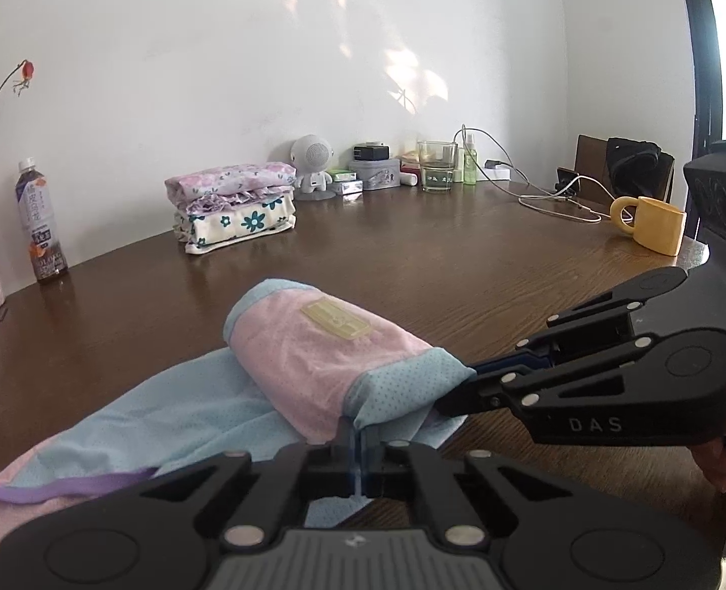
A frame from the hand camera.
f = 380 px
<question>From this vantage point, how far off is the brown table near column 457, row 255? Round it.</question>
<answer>42 cm</answer>
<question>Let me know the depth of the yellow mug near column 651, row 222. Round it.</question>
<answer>48 cm</answer>
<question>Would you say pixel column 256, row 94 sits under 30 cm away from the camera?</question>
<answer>No</answer>
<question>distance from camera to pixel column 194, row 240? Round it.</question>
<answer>46 cm</answer>
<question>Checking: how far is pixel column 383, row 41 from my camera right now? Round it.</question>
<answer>76 cm</answer>
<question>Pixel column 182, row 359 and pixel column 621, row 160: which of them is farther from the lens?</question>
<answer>Pixel column 621, row 160</answer>
